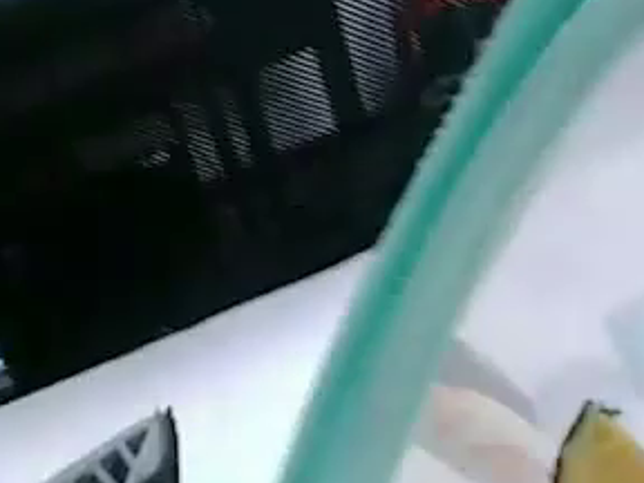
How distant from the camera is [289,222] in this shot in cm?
71.9

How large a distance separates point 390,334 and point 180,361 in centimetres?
38.3

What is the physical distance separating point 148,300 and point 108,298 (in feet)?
0.094

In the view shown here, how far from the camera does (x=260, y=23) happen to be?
0.638 m

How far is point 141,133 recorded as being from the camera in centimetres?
64.1

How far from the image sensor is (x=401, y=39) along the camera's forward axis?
696 mm

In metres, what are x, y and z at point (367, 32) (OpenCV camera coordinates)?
(0.030, -0.140, 0.681)

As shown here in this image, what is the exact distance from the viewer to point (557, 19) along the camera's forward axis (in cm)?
12.5

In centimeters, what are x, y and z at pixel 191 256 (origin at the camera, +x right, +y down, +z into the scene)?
(-9.1, 1.0, 70.0)

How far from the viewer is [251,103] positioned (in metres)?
0.669

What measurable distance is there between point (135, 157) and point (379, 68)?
181 mm

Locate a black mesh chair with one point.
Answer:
(264, 88)

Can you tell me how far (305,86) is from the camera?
2.240 ft

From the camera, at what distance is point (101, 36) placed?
0.577 m
